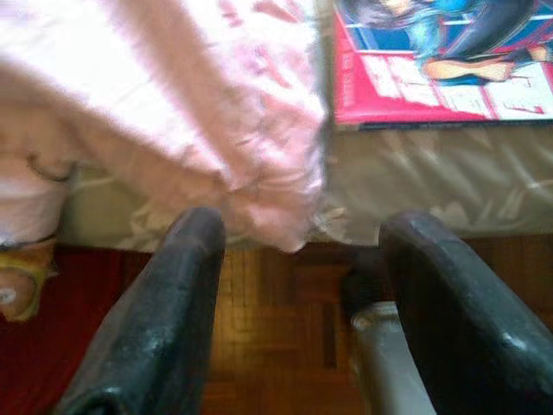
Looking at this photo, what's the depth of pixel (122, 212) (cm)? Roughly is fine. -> The camera is 29 cm from pixel (122, 212).
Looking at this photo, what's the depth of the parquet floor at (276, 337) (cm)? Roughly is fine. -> The camera is 90 cm from the parquet floor at (276, 337).
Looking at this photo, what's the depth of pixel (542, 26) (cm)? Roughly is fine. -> The camera is 23 cm from pixel (542, 26).
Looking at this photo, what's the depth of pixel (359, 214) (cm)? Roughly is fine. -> The camera is 28 cm from pixel (359, 214).
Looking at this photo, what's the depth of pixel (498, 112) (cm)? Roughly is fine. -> The camera is 23 cm from pixel (498, 112).
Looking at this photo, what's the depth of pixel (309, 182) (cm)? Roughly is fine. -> The camera is 24 cm from pixel (309, 182).
